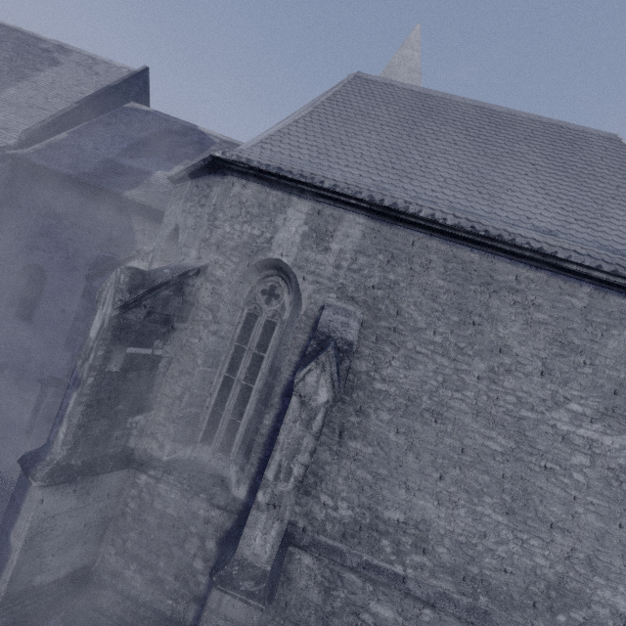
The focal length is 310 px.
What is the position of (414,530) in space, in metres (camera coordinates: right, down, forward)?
(1.54, 3.31, 4.76)

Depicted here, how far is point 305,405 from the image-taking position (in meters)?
3.92

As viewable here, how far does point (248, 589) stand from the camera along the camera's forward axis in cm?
371

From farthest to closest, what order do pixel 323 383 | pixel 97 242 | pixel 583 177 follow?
pixel 97 242 → pixel 583 177 → pixel 323 383

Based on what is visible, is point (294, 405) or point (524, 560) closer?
point (294, 405)

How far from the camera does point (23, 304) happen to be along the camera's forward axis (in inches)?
409

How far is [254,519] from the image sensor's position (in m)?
3.90

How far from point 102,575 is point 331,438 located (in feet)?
14.6

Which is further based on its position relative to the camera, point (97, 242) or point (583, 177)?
point (97, 242)

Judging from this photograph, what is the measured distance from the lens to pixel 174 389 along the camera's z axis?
5418mm

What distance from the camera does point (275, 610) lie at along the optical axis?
4820 millimetres

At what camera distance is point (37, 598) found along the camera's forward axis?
4.64m

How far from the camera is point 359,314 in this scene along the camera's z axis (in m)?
4.92

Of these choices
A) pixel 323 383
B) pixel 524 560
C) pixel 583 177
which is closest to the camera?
pixel 323 383

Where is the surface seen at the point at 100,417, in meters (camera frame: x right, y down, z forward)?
(-3.19, 1.56, 4.70)

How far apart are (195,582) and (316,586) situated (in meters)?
1.97

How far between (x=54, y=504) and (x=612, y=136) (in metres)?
13.3

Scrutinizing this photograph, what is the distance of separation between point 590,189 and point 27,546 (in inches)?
434

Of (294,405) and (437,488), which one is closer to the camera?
(294,405)

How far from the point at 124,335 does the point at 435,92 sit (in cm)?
920

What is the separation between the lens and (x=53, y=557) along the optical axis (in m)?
4.66

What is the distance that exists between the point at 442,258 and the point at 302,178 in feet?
8.50

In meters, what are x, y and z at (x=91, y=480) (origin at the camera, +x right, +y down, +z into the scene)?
(-3.37, 2.55, 4.77)
